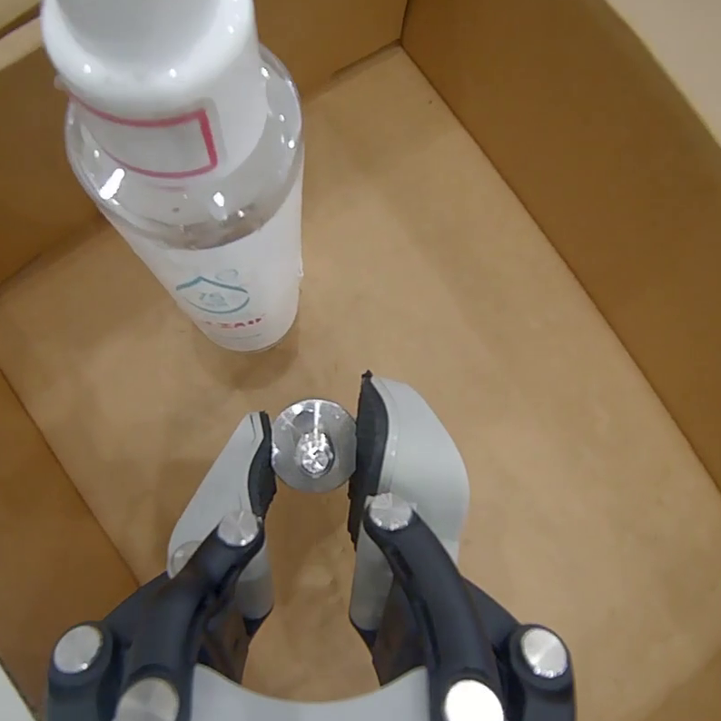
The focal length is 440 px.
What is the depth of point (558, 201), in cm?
15.3
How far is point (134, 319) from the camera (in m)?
0.16
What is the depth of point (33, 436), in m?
0.15
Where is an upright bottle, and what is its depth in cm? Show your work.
Location: (200, 198)
Edge pixels: (71, 167), (303, 118)
Apparent size = sqrt((303 - 71)**2 + (167 - 118)**2) = 237 px
True size ~ 3.9 cm
Depth = focal length * true size / apparent size = 440 * 3.9 / 237 = 7.2 cm
